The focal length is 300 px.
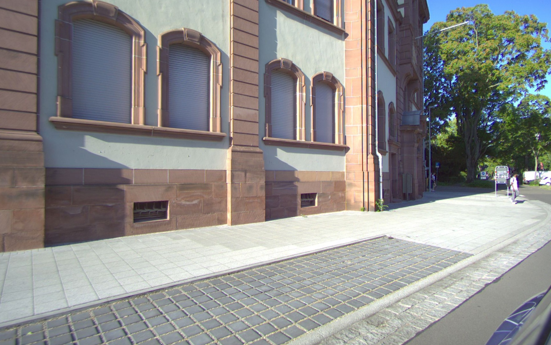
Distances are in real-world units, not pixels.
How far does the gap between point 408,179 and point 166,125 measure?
13.6 m

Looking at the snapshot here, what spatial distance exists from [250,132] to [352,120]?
4.77 metres

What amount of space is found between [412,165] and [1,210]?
57.6 feet

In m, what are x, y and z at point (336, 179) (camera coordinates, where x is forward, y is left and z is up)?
(11.34, -2.27, -0.24)

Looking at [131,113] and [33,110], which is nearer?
[33,110]

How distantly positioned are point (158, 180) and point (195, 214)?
4.10 feet

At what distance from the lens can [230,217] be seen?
329 inches

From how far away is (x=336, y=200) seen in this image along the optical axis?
1133 centimetres

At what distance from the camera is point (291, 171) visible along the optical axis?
10012 millimetres

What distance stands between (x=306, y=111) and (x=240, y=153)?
3.20 meters

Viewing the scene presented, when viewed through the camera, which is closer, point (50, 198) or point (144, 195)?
point (50, 198)

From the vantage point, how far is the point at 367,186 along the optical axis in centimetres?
1160

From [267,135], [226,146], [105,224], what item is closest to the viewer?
[105,224]

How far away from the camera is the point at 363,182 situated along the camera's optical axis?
11.6 m

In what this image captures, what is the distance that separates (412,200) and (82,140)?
14.9 m

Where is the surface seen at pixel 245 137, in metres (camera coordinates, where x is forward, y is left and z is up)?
(8.79, 0.86, 0.97)

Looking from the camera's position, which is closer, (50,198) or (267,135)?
(50,198)

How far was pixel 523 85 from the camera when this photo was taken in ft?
117

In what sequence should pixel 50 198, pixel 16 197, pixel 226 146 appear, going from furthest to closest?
pixel 226 146 → pixel 50 198 → pixel 16 197

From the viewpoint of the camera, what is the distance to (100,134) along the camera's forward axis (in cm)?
657

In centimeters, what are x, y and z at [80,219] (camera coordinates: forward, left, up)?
(628, 407, -95)

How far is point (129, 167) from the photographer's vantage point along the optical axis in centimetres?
693

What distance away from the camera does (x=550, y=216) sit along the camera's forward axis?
433 inches
